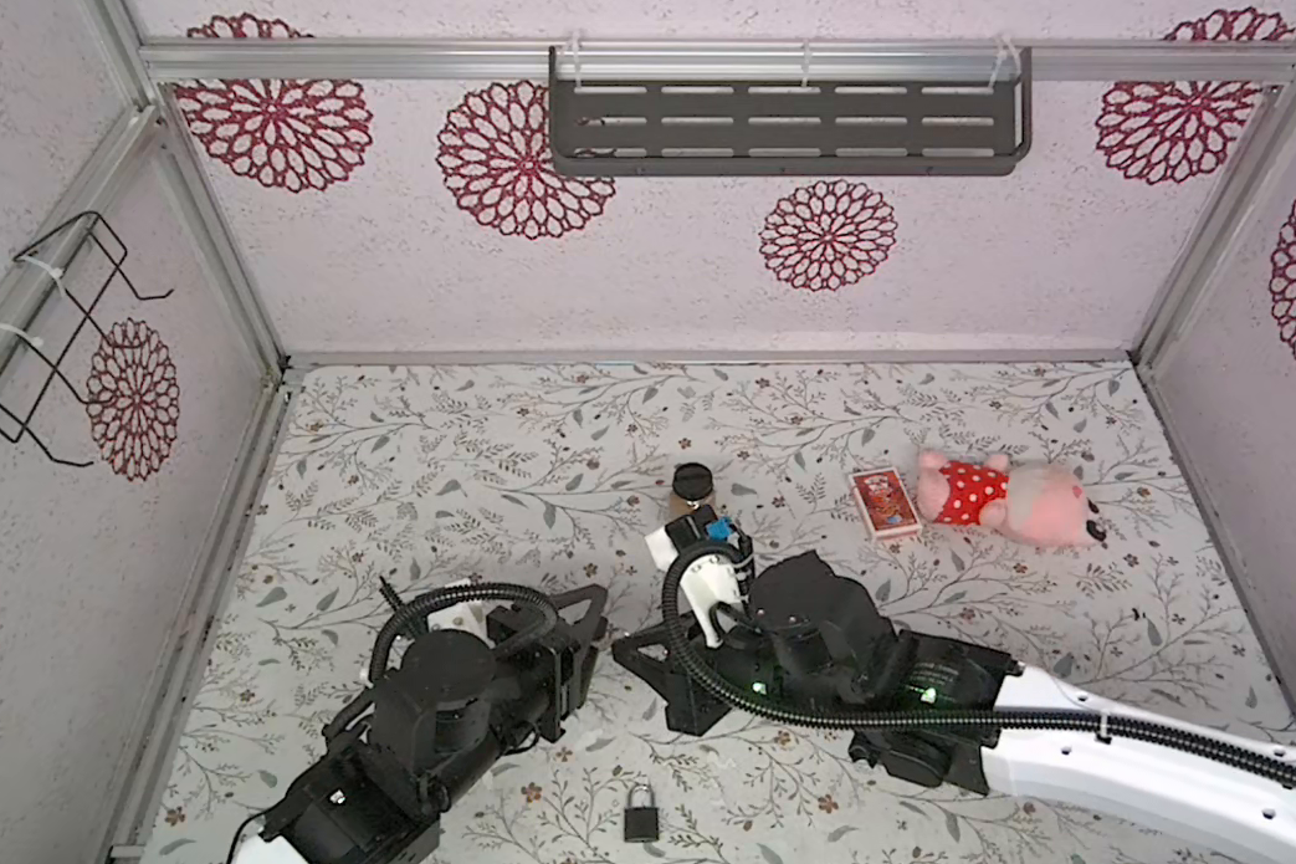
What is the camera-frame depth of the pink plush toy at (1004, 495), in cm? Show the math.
Real span ≈ 18.7 cm
Opposite edges: (917, 479), (1090, 511)
Span in the image = √((1090 − 917)² + (511 − 479)²) = 176 px
Focal length ≈ 920 px
Distance = focal length × real span / span in the image = 920 × 18.7 / 176 = 97.8 cm
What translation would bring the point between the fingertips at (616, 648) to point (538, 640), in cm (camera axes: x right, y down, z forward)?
-5.1, -2.0, -6.7
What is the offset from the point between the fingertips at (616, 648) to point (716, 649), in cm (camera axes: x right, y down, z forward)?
7.3, -1.6, -7.8
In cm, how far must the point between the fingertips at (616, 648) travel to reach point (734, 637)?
11.7
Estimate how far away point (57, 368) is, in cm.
78.2
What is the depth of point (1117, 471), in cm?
112.1
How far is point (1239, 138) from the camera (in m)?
1.037
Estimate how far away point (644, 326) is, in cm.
124.8
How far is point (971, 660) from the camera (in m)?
0.555
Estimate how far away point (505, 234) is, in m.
1.131
